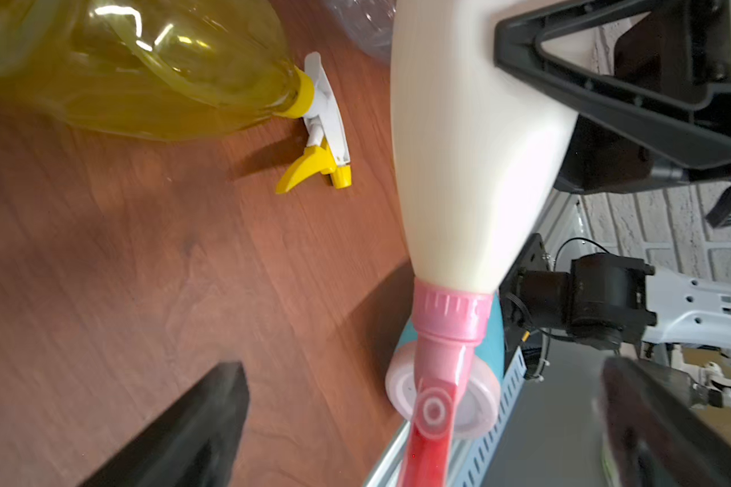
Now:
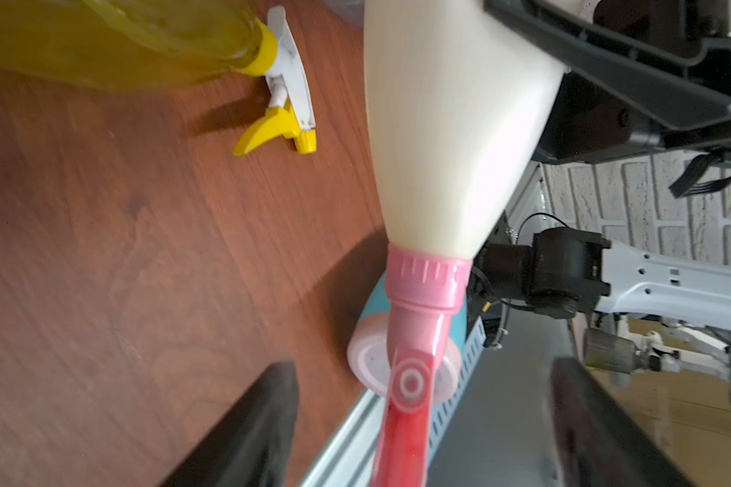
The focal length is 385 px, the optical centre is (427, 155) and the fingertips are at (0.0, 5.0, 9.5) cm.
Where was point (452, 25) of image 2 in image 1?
[466, 81]
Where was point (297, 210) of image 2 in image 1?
[334, 243]
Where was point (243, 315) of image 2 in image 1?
[286, 346]
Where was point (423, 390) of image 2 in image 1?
[445, 418]
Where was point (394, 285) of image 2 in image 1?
[419, 318]
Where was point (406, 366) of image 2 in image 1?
[429, 395]
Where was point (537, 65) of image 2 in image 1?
[548, 113]
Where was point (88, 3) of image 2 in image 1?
[154, 70]
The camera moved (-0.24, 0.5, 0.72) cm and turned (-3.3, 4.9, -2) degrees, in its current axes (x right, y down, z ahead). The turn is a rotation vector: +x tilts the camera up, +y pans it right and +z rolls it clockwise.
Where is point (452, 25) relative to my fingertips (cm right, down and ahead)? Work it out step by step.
In image 1: (466, 81)
Lens distortion: small, but non-square pixels can throw off triangulation
Estimated depth: about 11.8 cm
Right of the camera: about 0.8 cm
Down from the camera: about -3.7 cm
From the fingertips = (right, down, depth) - fingertips = (0.8, -3.7, 11.8) - (0.0, 5.0, 9.5) = (0.8, -8.7, 2.3) cm
Between the fingers? no
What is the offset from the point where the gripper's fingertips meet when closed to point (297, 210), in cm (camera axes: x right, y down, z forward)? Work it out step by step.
In image 1: (334, 243)
Lens distortion: small
Without the rotation = (334, 243) rotated by (3.3, -4.9, 2) degrees = (297, 218)
Parallax in y = 218 - 210 = 8 px, too small to triangulate
Estimated depth: about 28.0 cm
Right of the camera: about -9.4 cm
Down from the camera: about 3.7 cm
From the fingertips = (right, down, depth) - fingertips = (-9.4, 3.7, 28.0) - (0.0, 5.0, 9.5) = (-9.4, -1.3, 18.5) cm
Between the fingers? no
